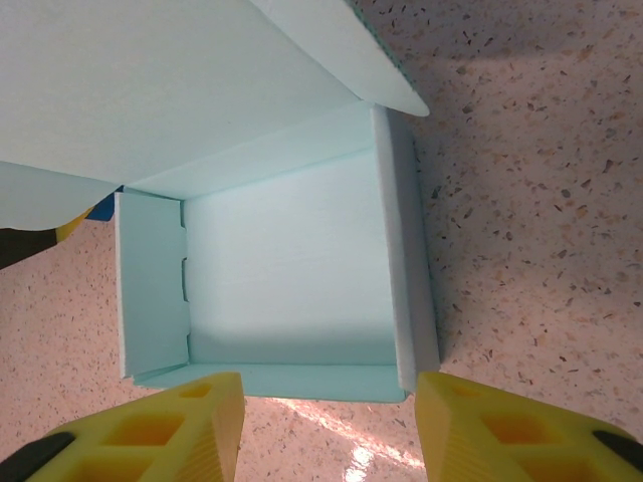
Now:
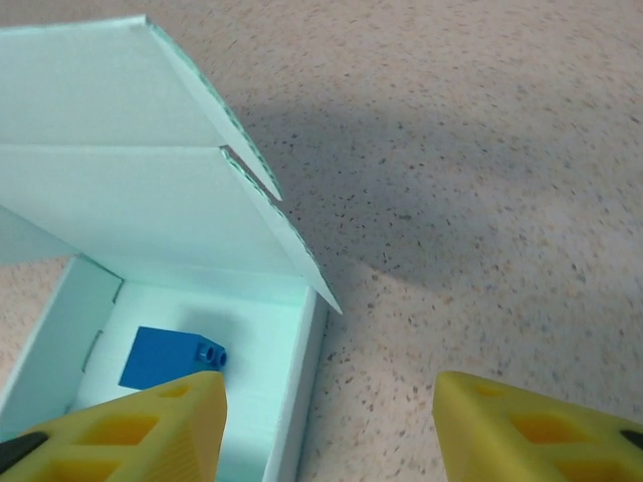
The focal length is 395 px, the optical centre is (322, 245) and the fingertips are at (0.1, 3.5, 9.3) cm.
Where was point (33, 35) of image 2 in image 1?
out of view
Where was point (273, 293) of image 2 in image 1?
[337, 142]
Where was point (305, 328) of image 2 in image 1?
[388, 164]
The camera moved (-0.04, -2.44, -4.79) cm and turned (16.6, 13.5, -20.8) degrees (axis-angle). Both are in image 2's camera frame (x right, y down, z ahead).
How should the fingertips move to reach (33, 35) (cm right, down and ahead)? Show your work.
Same point in image 1: out of view, so can't triangulate
Depth ≈ 8.4 cm
Right of the camera = (x − centre x) × depth / focal length = (33 − 322) × 8.4 / 395 = -6.1 cm
Down from the camera = (y − centre y) × depth / focal length = (35 − 245) × 8.4 / 395 = -4.5 cm
From the fingertips = (right, down, depth) − fingertips = (-6.1, -4.5, 8.4) − (0.1, 3.5, 9.3) = (-6.2, -8.0, -0.9) cm
Would the fingertips close on that exact spot? no
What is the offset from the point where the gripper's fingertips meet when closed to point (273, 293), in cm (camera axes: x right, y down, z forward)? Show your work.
Same point in image 1: (337, 142)
Lens distortion: small
Without the rotation = (337, 142) rotated by (-16.6, -13.5, 20.8) degrees = (260, 251)
Parallax in y = 251 − 293 = -42 px
Pixels from centre = 251 − 245 = 6 px
Depth = (focal length × move down − pixels from centre × move ahead) / parallax = (395 × (-2.44) − 6 × (-4.79)) / (-42) = (-963.8 − (-28.74)) / (-42) = -935.06 / (-42) = 22.3 cm
Right of the camera = (x − centre x) × depth / focal length = (273 − 322) × 22.3 / 395 = -2.8 cm
Down from the camera = (y − centre y) × depth / focal length = (293 − 245) × 22.3 / 395 = 2.7 cm
From the fingertips = (right, down, depth) − fingertips = (-2.8, 2.7, 22.3) − (0.1, 3.5, 9.3) = (-2.9, -0.8, 13.0) cm
Would the fingertips close on that exact spot? no
